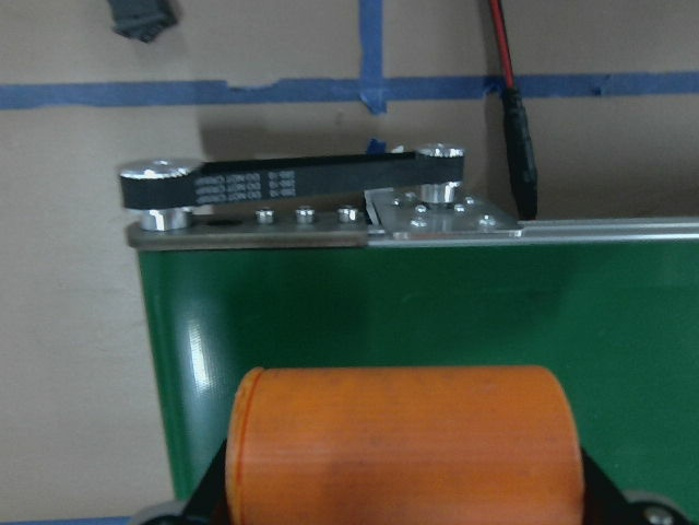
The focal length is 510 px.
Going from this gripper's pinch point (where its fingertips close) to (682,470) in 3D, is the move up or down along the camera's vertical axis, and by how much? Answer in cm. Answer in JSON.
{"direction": "down", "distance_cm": 3.0}

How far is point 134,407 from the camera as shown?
0.271 meters

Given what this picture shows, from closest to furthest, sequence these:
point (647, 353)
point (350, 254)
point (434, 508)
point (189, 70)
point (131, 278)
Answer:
point (434, 508), point (350, 254), point (647, 353), point (189, 70), point (131, 278)

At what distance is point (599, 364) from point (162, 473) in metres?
0.237

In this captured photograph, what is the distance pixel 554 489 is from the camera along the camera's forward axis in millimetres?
117

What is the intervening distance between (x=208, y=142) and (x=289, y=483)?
0.517 ft

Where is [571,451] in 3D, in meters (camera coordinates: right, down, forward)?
(0.052, 0.044, 0.120)

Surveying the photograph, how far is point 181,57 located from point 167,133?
1.28 inches

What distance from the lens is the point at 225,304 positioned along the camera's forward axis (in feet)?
0.568

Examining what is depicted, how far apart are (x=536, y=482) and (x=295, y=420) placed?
5.8 centimetres

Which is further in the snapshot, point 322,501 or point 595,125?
point 595,125

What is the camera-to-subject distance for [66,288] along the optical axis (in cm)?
24.5

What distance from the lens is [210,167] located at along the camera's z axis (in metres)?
0.169

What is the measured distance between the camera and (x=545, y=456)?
0.119 meters

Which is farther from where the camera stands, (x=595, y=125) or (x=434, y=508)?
(x=595, y=125)

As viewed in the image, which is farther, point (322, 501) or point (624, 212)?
point (624, 212)

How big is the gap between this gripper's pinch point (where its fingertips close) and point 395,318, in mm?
43

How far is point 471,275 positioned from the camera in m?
0.175

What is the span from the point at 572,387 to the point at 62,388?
24.7 centimetres

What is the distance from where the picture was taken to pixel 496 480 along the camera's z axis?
0.117m

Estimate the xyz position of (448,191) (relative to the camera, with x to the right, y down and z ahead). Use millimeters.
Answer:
(37, -28, 195)

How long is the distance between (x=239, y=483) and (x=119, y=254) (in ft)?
0.519

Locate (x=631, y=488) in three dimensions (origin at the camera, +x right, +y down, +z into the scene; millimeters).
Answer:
(119, 95, 215)

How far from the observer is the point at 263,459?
0.119 m

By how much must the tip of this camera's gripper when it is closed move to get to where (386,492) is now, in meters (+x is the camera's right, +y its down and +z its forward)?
(-0.005, -0.005, -0.043)

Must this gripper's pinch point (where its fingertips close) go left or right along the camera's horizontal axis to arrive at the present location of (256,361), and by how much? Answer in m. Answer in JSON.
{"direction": "left", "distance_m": 0.047}

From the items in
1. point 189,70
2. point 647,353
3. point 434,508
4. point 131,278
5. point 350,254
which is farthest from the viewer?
point 131,278
